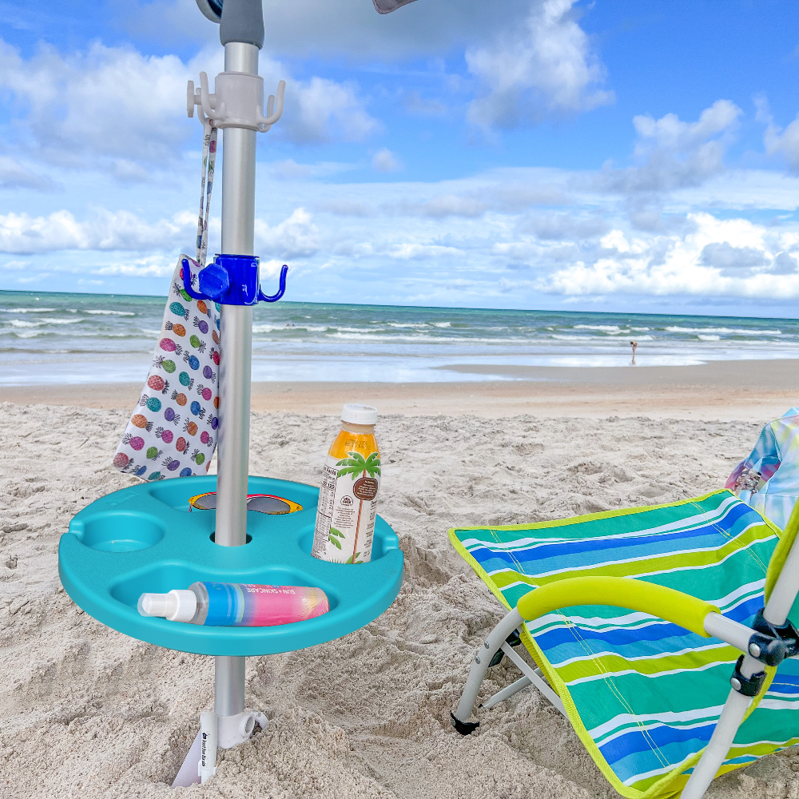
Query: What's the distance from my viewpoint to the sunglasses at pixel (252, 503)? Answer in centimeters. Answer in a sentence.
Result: The distance from the camera to the sunglasses at pixel (252, 503) is 108.1 centimeters.
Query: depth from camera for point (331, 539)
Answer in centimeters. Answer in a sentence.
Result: From the lens, point (331, 539) is about 93.2 centimeters away.
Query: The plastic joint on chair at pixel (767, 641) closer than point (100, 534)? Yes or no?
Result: Yes.
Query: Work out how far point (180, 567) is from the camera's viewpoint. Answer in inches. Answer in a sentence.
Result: The depth of point (180, 567) is 35.3 inches.
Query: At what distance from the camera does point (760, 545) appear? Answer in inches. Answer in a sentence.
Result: Measured from the camera, point (760, 545) is 54.9 inches away.
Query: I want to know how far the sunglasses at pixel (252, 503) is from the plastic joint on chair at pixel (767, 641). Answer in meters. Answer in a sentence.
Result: The plastic joint on chair at pixel (767, 641) lies at a distance from the sunglasses at pixel (252, 503) of about 0.556 meters.
